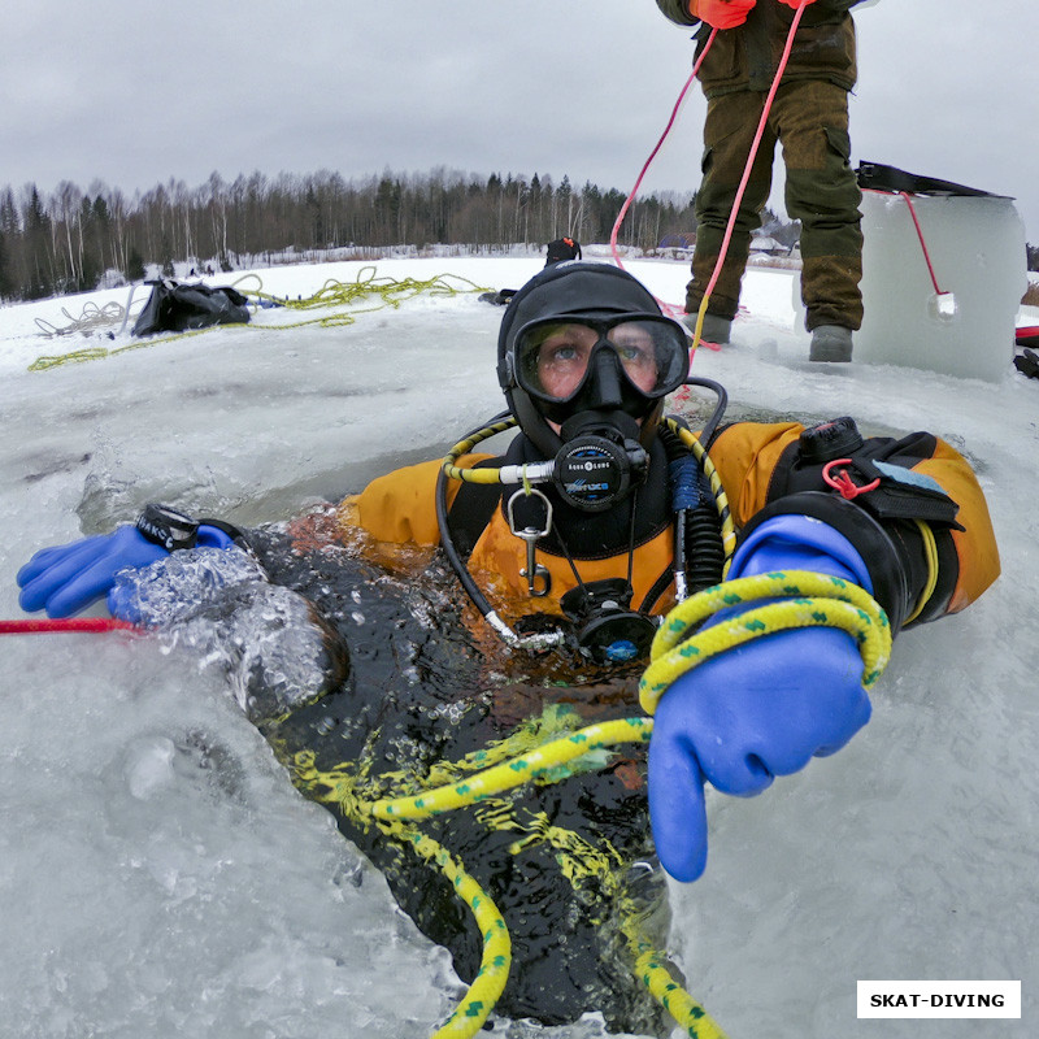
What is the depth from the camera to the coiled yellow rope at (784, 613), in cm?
86.2
